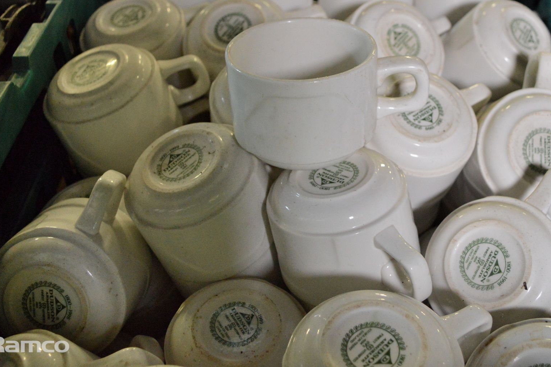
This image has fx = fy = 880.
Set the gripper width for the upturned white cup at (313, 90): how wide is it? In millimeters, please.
That'd be about 76 mm.
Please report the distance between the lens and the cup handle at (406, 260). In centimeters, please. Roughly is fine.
I'd say 44 cm.
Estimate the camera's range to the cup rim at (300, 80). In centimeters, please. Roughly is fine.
43 cm, roughly.
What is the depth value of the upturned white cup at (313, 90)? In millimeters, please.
Roughly 427 mm.
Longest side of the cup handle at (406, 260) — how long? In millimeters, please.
close to 41 mm
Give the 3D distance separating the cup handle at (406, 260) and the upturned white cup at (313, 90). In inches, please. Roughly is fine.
Close to 4 in.
